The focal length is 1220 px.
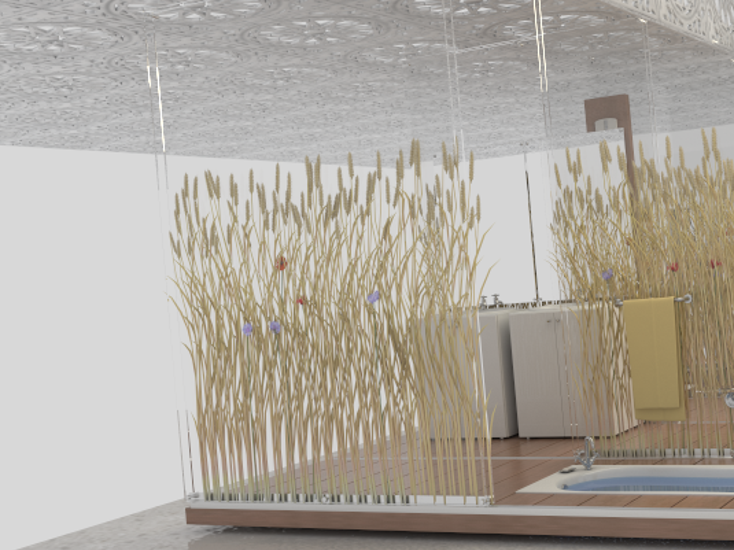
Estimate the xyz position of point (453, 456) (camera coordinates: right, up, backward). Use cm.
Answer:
(40, -84, -565)

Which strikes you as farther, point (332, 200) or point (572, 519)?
point (332, 200)

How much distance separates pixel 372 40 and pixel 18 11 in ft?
8.15

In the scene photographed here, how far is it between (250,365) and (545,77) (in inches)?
88.3

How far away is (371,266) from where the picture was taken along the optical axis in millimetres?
5848

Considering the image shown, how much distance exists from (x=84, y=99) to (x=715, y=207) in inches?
240

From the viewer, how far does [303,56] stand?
6.00m

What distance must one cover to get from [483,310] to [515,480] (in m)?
2.14

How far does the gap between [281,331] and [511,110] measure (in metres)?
2.81

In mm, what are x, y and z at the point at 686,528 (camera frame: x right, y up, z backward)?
(1351, -1076, -5066)

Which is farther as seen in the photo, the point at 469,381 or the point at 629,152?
the point at 629,152

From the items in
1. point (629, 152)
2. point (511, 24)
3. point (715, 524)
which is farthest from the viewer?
point (511, 24)

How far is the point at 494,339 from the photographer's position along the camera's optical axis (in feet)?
25.2

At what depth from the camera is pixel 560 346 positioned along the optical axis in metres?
7.42

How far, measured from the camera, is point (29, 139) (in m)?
12.7

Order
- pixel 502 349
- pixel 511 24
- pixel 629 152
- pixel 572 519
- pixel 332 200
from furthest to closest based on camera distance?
pixel 511 24 > pixel 502 349 > pixel 629 152 > pixel 332 200 > pixel 572 519

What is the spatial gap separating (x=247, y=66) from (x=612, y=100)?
1935 mm

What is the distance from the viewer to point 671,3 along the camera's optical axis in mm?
6243

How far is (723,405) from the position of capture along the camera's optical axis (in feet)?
20.3

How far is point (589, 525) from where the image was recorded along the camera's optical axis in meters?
5.31

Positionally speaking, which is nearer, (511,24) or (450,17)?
(450,17)

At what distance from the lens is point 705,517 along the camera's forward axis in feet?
16.5

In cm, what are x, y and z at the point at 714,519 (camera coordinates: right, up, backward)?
(145, -102, -500)
